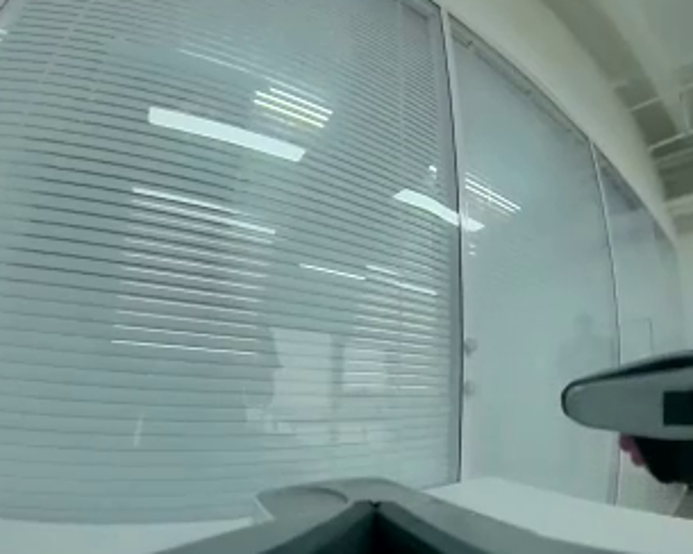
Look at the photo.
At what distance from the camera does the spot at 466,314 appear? The spot at 466,314 sits 77.5cm from the camera.
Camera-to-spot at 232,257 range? The spot at 232,257 lies at roughly 55.2cm from the camera.
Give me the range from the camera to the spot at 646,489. The camera sees the spot at 646,489 at a depth of 129.3cm.
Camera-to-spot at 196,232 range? Measured from the camera, the spot at 196,232 is 53.2cm away.
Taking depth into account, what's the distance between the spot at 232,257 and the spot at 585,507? The spot at 232,257 and the spot at 585,507 are 76.7cm apart.
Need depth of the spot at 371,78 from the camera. The distance from the camera to the spot at 371,78 comes out to 81.3cm.
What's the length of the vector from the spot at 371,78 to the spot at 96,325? Taking depth into account, the spot at 371,78 and the spot at 96,325 are 79.2cm apart.
